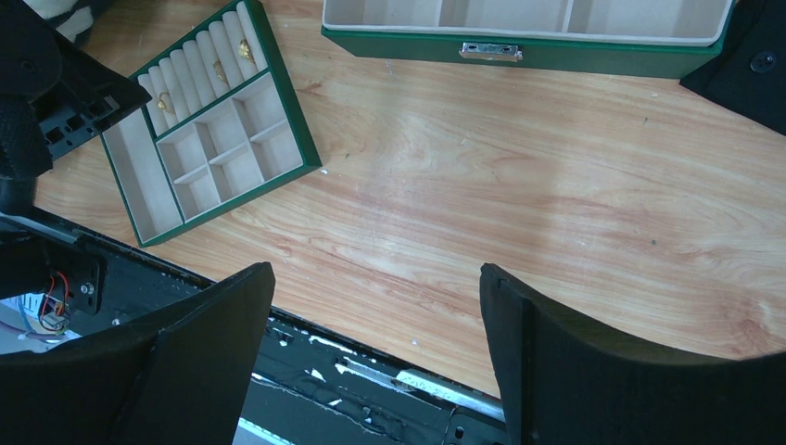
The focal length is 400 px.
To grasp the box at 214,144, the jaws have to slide left.
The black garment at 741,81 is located 256mm from the end effector's fingertips.
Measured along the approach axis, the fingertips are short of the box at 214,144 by 220mm.
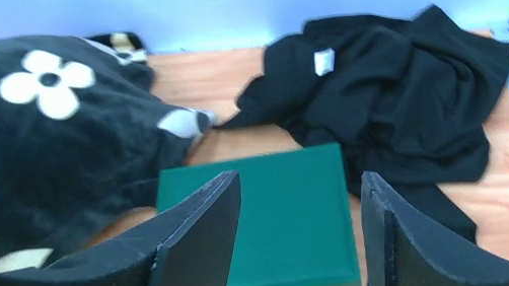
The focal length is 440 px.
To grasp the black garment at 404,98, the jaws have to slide right.
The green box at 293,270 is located 330mm from the end effector's fingertips.
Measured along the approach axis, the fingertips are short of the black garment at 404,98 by 316mm.
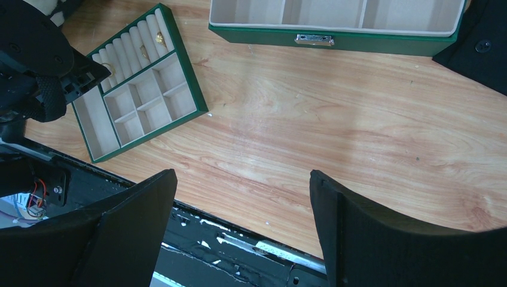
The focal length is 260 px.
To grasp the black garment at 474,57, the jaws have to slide right.
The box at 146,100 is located 289mm from the end effector's fingertips.
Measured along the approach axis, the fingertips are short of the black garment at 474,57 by 140mm.
